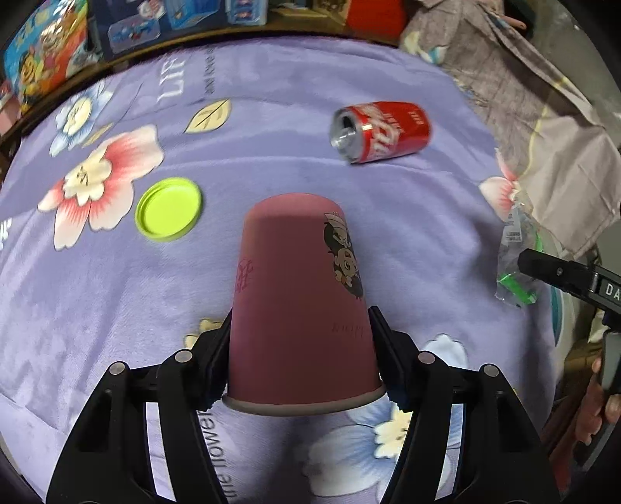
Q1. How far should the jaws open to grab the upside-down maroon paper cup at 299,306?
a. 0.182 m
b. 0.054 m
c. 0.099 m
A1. b.

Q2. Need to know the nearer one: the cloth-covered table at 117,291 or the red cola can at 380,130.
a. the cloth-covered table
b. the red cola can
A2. a.

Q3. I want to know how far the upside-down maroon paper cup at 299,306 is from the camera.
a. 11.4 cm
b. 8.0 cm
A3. b.

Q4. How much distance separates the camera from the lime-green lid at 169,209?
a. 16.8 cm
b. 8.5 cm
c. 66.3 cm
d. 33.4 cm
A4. a.

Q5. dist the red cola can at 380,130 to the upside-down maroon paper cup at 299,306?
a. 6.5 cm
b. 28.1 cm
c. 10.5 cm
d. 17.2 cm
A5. d.

